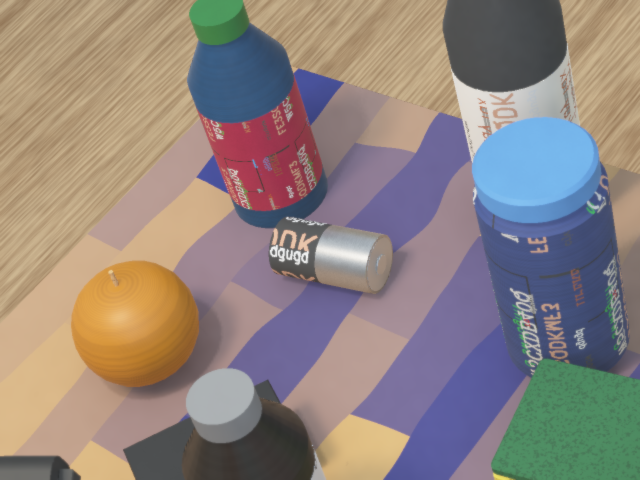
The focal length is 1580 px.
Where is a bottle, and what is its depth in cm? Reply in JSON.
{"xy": [253, 116], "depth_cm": 86.2}
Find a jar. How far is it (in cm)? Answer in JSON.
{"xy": [551, 244], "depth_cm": 71.6}
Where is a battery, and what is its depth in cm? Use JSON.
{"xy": [331, 254], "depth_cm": 85.6}
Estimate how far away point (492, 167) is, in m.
0.722
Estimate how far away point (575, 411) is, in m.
0.739
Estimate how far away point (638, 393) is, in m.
0.738
